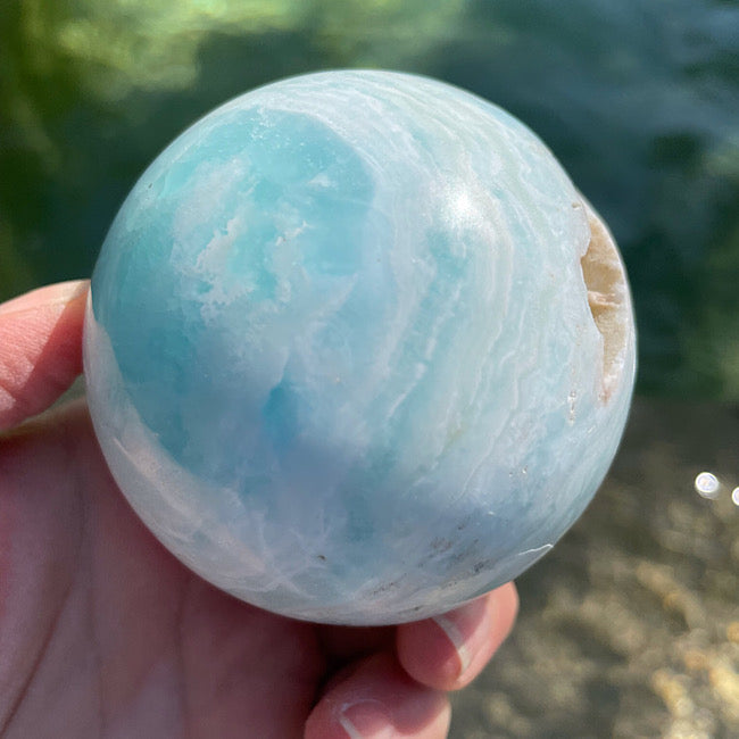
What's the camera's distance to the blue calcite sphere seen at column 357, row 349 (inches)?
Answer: 6.3 in
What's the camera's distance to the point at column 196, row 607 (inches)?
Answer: 9.1 in
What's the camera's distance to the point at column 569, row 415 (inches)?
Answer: 6.7 in
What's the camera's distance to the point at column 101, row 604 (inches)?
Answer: 8.8 in
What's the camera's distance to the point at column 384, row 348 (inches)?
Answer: 6.3 in
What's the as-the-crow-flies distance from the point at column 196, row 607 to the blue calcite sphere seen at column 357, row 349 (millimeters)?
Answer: 93 mm
